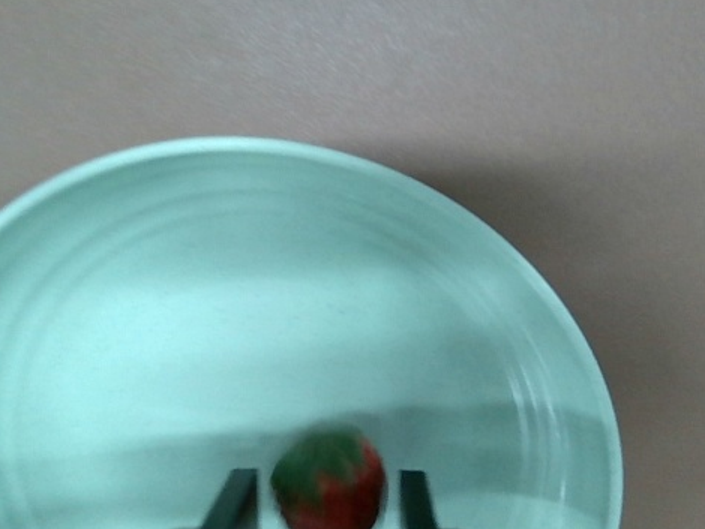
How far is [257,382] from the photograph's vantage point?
0.170 metres

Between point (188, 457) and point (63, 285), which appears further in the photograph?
point (188, 457)

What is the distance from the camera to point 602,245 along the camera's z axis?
163mm

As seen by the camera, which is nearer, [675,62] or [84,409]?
[675,62]

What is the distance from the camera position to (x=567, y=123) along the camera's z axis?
0.512ft

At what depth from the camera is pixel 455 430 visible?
0.559 feet

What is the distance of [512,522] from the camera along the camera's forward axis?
0.171 metres

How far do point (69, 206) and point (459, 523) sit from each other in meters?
0.143

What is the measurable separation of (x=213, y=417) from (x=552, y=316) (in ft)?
0.333

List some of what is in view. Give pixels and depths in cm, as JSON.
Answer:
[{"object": "plate", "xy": [179, 264], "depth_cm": 16.0}, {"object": "strawberry", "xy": [329, 486], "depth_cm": 15.5}]

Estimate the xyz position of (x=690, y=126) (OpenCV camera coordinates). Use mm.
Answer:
(91, -37, 155)

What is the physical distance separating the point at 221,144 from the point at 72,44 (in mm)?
54

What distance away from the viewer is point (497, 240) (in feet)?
0.469

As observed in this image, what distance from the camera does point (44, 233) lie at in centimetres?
14.4

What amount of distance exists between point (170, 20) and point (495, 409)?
0.139 metres

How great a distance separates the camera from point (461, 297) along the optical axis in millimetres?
156

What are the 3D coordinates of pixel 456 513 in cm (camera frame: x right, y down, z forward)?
(3.2, 7.7, 17.6)
